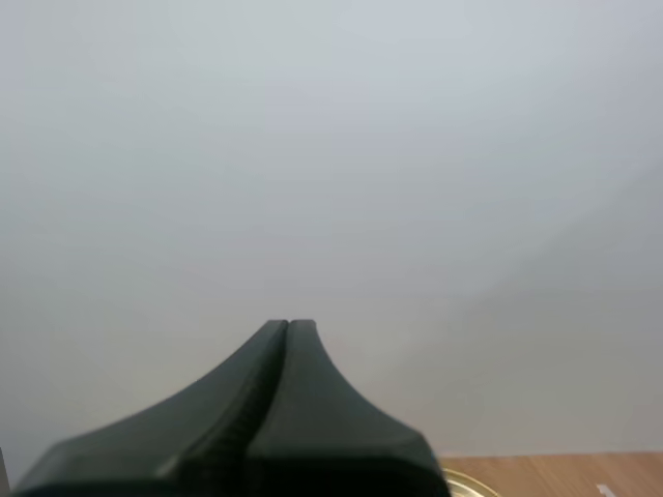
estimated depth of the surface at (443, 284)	50.5 centimetres
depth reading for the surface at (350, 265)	50.3 centimetres
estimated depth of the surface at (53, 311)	51.8 centimetres
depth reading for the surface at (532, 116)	47.1 centimetres
